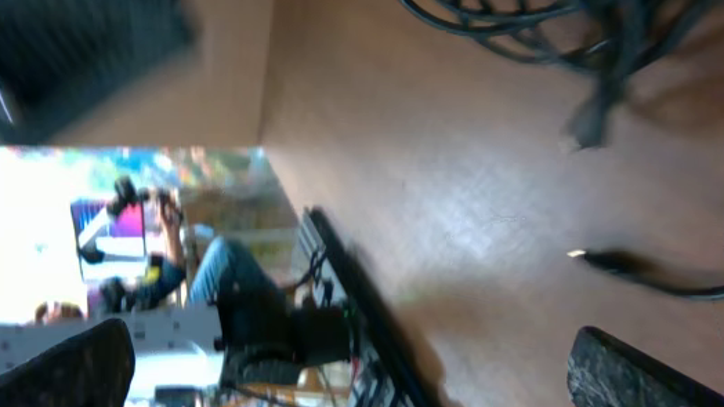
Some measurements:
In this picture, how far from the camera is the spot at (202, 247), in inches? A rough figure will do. 90 inches.
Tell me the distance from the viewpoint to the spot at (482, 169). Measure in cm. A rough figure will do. 34 centimeters.
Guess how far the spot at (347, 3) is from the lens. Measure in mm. 539 millimeters.
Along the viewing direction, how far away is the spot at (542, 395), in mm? 297 millimeters.
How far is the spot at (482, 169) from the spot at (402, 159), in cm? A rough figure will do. 11 centimeters.
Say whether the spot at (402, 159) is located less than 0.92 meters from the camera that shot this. Yes.
